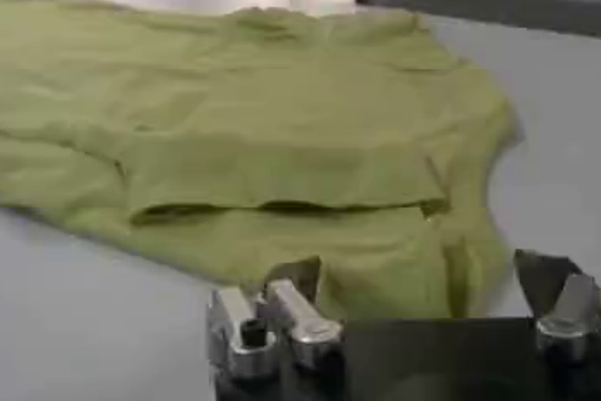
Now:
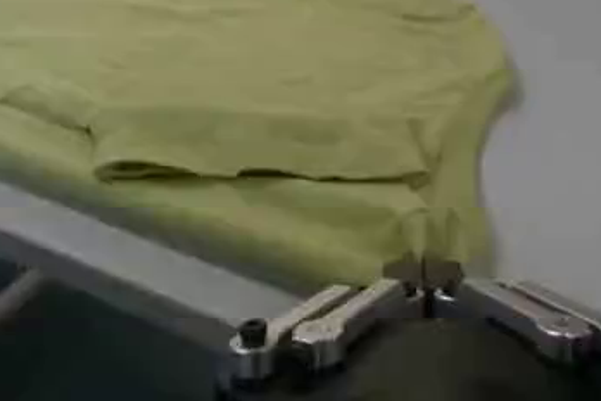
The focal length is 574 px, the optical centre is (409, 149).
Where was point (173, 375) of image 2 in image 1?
out of view
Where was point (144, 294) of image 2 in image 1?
out of view
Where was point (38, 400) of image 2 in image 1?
out of view
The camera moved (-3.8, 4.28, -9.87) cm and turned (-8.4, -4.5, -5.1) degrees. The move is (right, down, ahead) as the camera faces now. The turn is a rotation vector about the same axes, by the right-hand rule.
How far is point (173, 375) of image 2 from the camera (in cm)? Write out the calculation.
In image 1: out of view, so can't triangulate
Depth by eye ≈ 97.7 cm
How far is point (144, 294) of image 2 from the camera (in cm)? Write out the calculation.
In image 1: out of view, so can't triangulate
Depth by eye ≈ 24.9 cm
